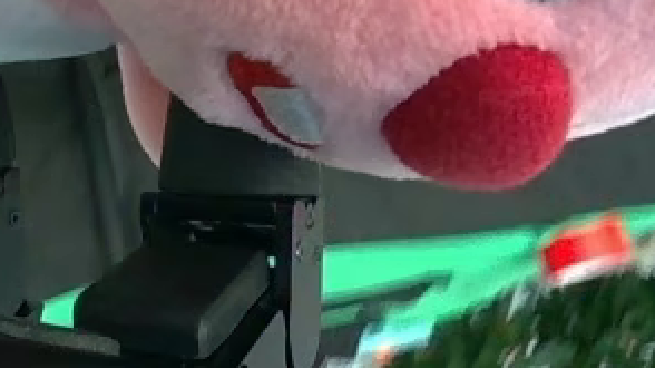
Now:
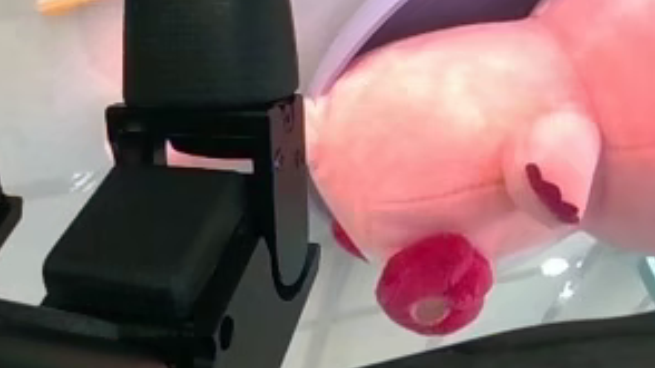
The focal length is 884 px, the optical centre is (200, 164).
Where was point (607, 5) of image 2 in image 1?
out of view
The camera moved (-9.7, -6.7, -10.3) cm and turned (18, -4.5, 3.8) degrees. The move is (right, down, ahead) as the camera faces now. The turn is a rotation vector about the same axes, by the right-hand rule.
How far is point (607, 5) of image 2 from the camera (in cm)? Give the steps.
In image 1: out of view, so can't triangulate
Estimated depth ≈ 26.2 cm
